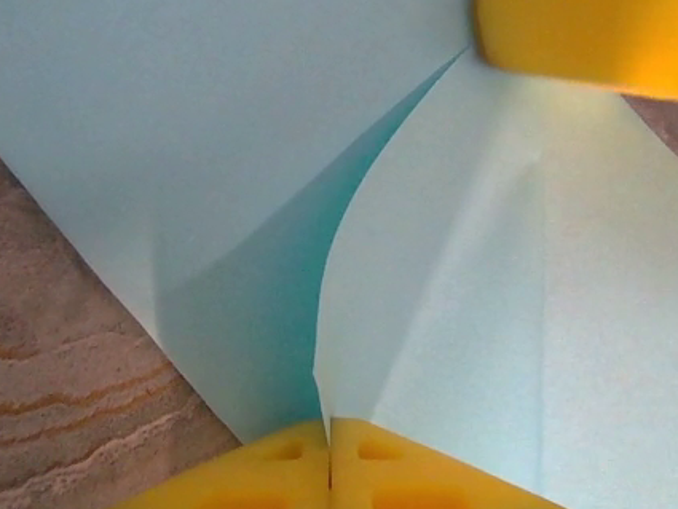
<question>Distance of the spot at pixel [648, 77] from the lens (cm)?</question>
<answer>approximately 8.3 cm</answer>
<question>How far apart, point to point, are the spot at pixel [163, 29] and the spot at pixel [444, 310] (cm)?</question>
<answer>approximately 6.3 cm</answer>
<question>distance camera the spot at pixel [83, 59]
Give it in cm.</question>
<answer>approximately 8.1 cm</answer>
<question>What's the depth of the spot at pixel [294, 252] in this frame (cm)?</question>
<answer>approximately 9.5 cm</answer>
